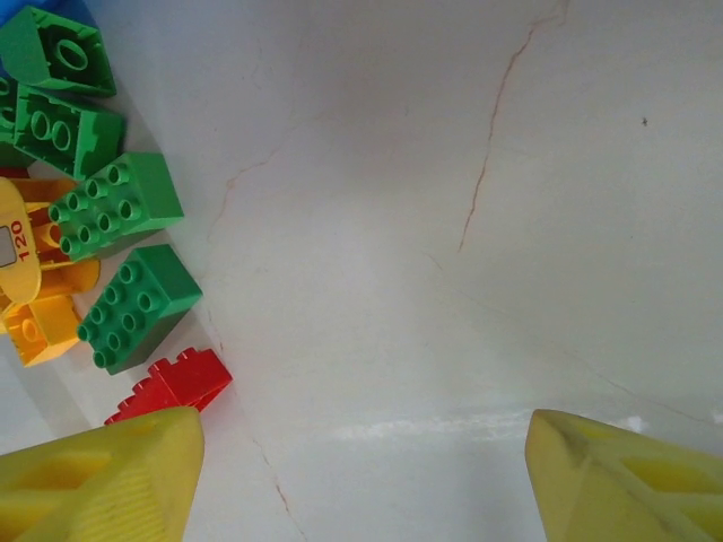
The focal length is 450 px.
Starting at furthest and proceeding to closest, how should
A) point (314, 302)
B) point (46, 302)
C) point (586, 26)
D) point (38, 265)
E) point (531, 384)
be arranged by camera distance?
point (46, 302), point (38, 265), point (314, 302), point (531, 384), point (586, 26)

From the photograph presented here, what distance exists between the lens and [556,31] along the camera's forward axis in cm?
13.1

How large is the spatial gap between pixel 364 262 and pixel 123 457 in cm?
11.3

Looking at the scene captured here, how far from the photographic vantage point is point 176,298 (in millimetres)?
194

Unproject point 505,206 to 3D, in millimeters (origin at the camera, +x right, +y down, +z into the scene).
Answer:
(48, -21, 145)

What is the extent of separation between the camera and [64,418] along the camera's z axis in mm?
276

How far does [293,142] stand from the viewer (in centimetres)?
17.5

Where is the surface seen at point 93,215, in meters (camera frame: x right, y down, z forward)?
(-0.122, -0.026, 0.201)

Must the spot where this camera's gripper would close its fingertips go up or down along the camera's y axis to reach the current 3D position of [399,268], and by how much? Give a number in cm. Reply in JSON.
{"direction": "up", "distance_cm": 3.5}

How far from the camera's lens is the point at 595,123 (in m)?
0.130

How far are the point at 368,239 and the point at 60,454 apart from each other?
0.117 m

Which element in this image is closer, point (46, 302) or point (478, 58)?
point (478, 58)

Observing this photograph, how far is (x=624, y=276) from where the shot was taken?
0.437 feet

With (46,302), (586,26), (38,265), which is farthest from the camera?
(46,302)

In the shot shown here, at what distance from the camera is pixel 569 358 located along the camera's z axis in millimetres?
144

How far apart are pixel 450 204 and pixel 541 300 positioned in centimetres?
4.4

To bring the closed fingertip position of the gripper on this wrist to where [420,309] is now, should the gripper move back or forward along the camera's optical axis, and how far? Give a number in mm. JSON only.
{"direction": "forward", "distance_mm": 69}

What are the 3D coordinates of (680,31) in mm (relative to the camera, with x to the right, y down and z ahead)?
(87, -65, 119)

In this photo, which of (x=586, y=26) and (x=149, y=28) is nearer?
(x=586, y=26)

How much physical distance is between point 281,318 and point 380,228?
0.199 feet

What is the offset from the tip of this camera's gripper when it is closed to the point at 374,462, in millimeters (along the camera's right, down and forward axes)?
(5, 45, 88)

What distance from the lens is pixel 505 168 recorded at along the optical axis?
5.63 inches

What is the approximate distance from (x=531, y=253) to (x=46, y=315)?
0.242 metres

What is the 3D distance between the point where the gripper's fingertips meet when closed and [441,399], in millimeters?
78

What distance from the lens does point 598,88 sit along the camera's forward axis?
12.8 cm

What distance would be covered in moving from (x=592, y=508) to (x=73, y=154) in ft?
0.762

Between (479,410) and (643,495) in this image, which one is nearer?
(643,495)
